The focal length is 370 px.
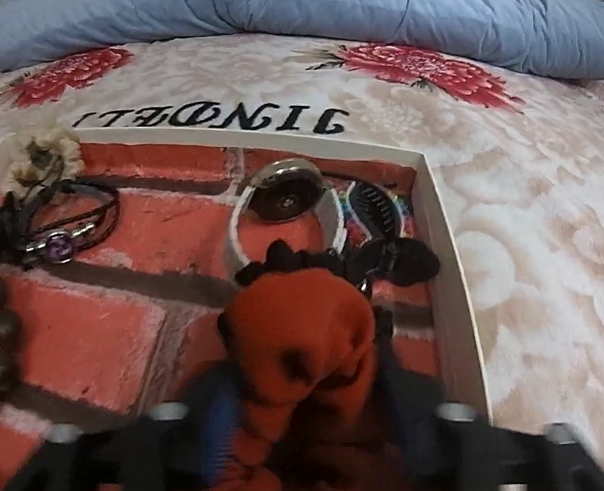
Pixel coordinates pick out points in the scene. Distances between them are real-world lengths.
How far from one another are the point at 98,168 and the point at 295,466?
0.782 feet

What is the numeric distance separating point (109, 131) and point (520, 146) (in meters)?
0.346

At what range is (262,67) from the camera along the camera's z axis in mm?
415

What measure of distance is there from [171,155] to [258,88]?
0.538 ft

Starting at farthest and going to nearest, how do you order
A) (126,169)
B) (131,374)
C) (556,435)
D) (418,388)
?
(126,169), (131,374), (418,388), (556,435)

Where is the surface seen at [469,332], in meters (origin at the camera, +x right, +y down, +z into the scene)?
(0.063, 0.033, 0.125)

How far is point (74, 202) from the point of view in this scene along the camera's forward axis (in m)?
0.211

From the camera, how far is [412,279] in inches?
6.78

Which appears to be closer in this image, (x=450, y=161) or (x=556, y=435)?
(x=556, y=435)

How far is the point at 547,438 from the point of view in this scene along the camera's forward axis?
0.062m

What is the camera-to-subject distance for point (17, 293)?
0.156 metres

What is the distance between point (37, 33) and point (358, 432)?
2.829 ft

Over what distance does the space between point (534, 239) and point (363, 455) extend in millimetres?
180

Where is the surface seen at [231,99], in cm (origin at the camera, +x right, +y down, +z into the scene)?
(-6.9, -14.1, 33.1)

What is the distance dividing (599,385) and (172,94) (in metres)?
0.428

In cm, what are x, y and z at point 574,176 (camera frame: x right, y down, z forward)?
(24.9, -6.4, 26.3)

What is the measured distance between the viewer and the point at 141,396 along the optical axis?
129 millimetres

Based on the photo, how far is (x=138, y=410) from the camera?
124 millimetres

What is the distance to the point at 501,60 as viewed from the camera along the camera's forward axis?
52.6 cm

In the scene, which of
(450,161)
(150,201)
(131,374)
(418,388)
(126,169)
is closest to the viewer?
(418,388)

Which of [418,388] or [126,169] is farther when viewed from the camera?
[126,169]

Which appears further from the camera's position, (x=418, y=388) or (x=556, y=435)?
(x=418, y=388)

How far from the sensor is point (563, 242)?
0.197 metres
